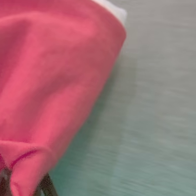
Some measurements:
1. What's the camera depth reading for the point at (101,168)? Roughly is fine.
11 cm
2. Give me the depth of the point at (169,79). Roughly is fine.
14 cm
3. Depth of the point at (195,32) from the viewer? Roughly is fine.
17 cm
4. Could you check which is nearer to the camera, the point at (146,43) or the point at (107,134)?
the point at (107,134)
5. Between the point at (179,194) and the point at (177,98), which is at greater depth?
the point at (177,98)
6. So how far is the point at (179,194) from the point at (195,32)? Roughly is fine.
9 cm
